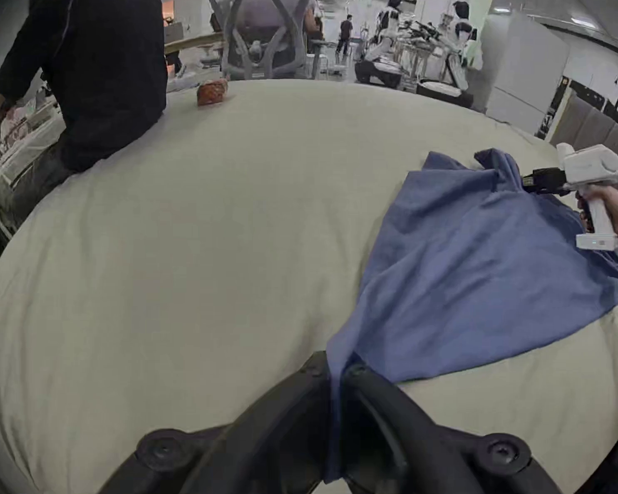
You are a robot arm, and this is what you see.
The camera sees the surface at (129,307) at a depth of 7 inches.
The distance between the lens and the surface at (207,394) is 6 inches.
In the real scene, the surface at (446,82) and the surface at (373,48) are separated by 42 inches, point to point.
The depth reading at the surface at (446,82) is 81 inches.
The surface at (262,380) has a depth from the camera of 6 inches.
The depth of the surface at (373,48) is 92 inches.
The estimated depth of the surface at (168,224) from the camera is 10 inches.
